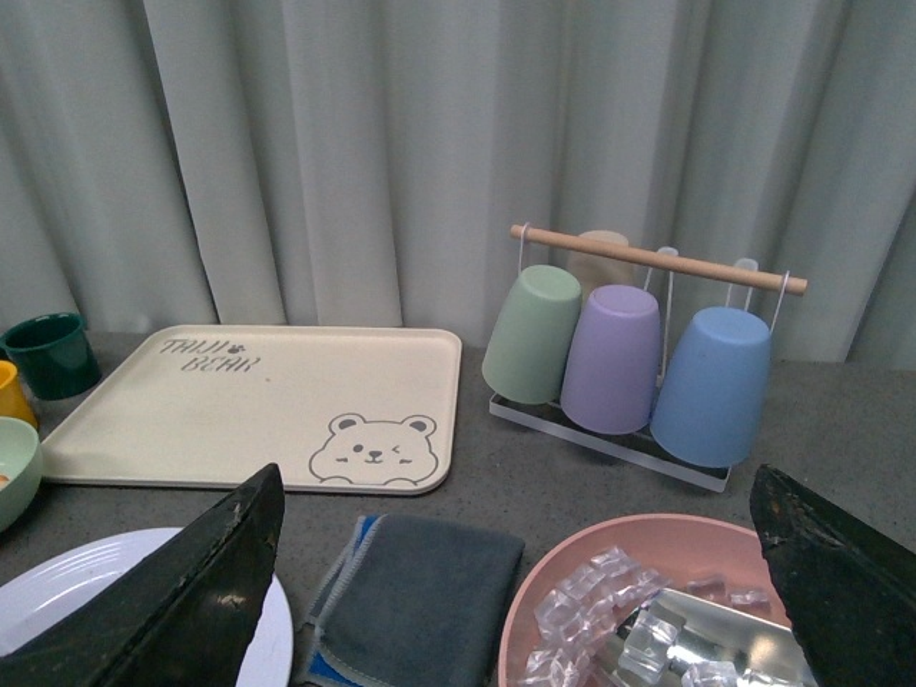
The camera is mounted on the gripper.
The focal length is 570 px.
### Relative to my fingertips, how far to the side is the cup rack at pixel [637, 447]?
0.151 meters right

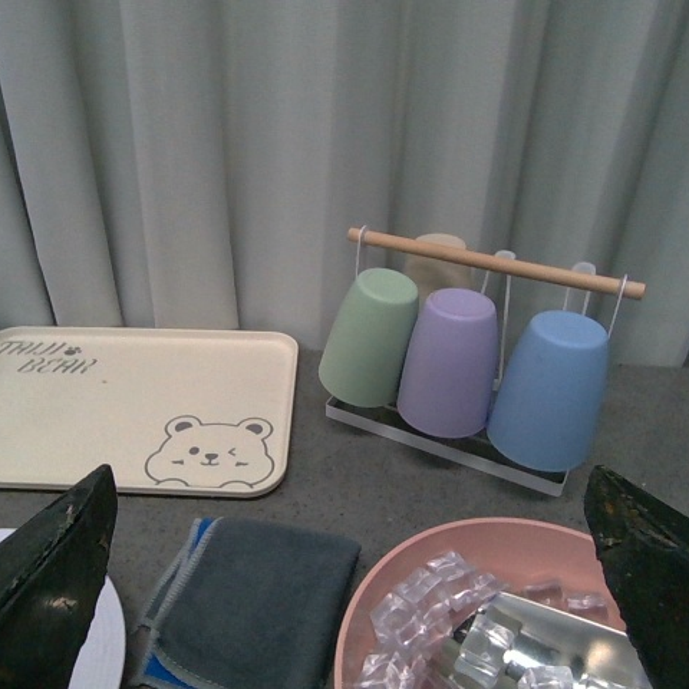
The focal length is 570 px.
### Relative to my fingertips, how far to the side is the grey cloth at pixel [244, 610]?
0.040 meters left

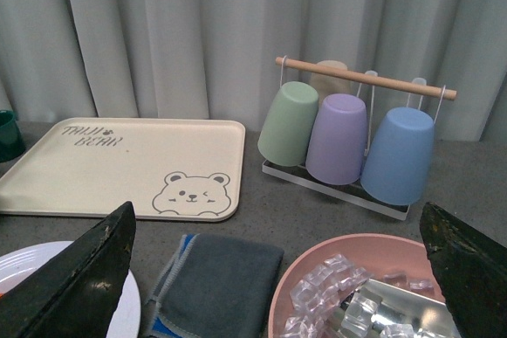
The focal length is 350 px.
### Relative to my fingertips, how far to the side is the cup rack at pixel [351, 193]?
0.151 meters right

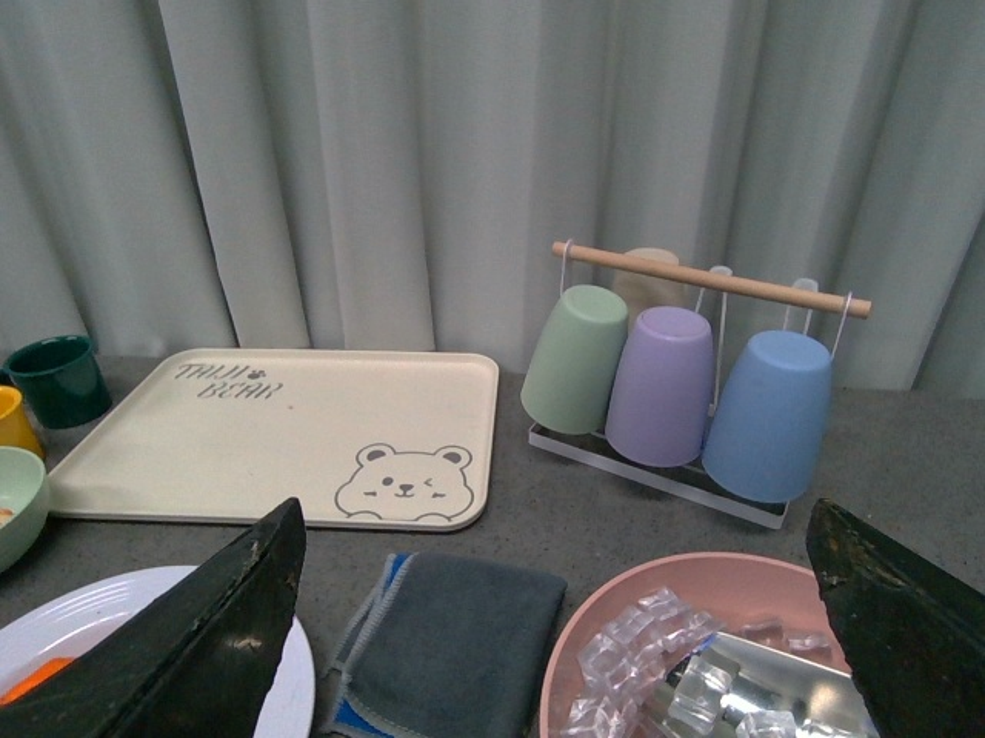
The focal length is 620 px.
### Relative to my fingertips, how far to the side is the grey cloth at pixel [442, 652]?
0.040 meters left

